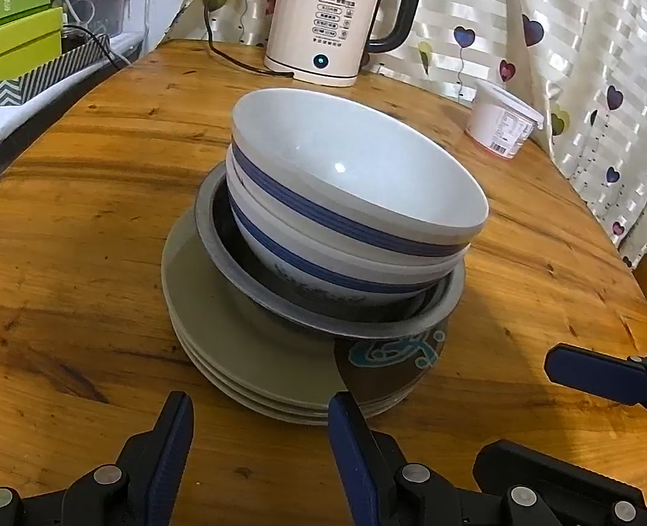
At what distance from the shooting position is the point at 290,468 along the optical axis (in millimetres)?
146

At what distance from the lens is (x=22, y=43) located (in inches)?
11.85

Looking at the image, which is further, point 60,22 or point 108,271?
point 60,22

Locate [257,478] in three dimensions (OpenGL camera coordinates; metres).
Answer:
(-0.025, -0.091, -0.139)

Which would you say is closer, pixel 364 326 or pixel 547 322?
pixel 364 326

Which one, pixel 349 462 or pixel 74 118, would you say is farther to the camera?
pixel 74 118

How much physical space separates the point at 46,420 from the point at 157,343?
0.068 metres

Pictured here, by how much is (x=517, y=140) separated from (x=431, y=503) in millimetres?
556

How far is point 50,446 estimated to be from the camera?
116 millimetres

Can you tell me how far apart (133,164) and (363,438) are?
26.6 cm

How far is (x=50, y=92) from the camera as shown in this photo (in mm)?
353

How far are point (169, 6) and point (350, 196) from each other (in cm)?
74.6

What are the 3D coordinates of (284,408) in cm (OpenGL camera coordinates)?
(-1.4, -5.7, -14.1)

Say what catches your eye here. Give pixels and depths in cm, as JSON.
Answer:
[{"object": "white tub", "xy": [502, 120], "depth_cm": 47.4}, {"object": "white electric kettle", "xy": [334, 13], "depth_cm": 42.9}, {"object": "round wooden table", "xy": [46, 288], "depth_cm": 16.9}, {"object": "grey-rimmed dark bowl", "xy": [303, 318], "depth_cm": 12.6}]

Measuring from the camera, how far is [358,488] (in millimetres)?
79

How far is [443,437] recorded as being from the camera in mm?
178

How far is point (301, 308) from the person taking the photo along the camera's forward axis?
0.422 feet

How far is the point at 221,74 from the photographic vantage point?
0.446 m
